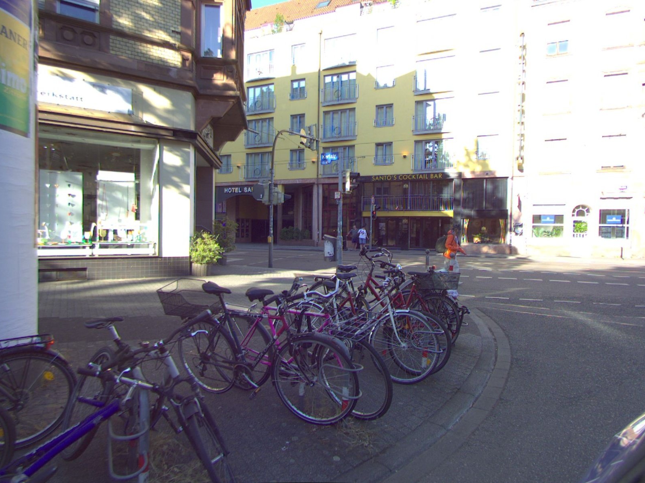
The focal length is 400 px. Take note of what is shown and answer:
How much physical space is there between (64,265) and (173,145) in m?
3.51

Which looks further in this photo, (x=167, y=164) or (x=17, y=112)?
(x=167, y=164)

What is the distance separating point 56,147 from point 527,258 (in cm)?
2152

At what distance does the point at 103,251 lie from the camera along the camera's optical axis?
8779mm

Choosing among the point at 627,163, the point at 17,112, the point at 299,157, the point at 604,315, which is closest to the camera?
the point at 17,112

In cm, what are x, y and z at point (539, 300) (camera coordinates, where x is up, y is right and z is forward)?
(-121, 465, 883)

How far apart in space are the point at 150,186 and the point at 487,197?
23.2m

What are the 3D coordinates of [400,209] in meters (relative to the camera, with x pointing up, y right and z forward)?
(2.17, 5.51, 28.54)

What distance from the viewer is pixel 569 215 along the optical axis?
25442 mm

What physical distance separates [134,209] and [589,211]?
26398 mm

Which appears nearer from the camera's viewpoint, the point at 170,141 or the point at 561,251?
the point at 170,141

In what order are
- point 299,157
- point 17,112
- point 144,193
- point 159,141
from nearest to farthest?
point 17,112, point 159,141, point 144,193, point 299,157

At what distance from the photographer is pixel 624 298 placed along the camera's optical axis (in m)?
8.95

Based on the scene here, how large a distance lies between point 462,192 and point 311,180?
11.2 m

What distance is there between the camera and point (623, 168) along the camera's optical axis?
79.8ft

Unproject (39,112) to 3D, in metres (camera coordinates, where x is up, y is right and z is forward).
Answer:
(1.09, -2.50, 3.41)

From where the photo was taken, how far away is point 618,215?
24759 mm

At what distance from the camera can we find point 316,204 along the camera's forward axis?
103 ft

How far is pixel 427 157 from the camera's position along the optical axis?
91.7ft

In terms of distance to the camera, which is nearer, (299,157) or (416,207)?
(416,207)

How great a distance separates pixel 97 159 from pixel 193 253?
21.2 feet

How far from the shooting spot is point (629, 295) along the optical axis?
9.38 meters

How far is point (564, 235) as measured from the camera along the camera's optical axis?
2577 cm
